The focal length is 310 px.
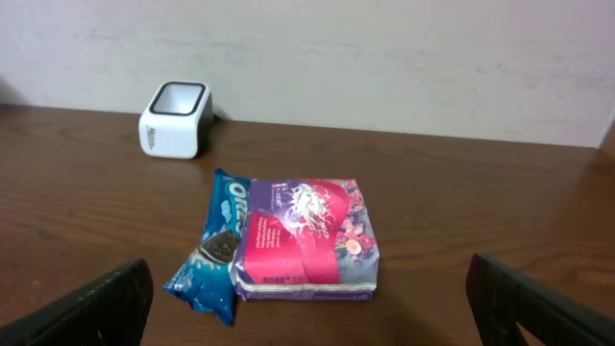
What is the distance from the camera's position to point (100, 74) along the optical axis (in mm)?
583

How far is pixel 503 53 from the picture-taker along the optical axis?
1.699ft

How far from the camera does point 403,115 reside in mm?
584

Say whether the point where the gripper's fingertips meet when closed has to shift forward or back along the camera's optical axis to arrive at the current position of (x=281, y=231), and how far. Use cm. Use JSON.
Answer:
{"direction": "forward", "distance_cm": 17.1}

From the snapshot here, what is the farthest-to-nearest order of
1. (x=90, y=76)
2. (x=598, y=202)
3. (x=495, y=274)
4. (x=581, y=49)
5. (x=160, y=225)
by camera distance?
(x=90, y=76) > (x=581, y=49) > (x=598, y=202) > (x=160, y=225) > (x=495, y=274)

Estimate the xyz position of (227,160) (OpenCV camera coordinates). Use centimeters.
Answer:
(-11.8, -1.6, 47.7)

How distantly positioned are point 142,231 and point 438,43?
520 mm

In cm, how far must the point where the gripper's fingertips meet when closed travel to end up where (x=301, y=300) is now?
19.5

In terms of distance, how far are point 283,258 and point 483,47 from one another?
497 mm

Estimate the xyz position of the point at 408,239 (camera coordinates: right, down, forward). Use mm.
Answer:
(116, 76, 347)

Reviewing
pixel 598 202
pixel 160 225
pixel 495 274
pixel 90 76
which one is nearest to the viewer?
pixel 495 274

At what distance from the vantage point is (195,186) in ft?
1.36

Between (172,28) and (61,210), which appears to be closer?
(61,210)

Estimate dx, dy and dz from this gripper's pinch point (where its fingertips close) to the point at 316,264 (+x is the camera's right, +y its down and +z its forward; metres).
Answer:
(0.010, 0.039, 0.153)

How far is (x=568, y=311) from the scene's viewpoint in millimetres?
63

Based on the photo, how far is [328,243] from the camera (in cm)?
25.7

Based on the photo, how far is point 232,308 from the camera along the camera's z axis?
25.2 centimetres

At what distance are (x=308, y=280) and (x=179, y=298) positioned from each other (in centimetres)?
11.7

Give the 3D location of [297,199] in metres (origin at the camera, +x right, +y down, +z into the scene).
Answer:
(-0.007, 0.027, 0.301)

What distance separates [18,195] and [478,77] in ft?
2.30

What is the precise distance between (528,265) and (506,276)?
31.2 centimetres

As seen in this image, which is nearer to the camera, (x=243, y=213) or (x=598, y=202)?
(x=243, y=213)

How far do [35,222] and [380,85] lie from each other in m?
0.53

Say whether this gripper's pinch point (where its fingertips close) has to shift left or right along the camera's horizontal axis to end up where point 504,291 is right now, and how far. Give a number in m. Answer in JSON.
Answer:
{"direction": "right", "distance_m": 0.051}

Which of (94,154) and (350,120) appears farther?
(350,120)

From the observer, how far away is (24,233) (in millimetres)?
326

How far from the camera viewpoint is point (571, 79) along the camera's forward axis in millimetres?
532
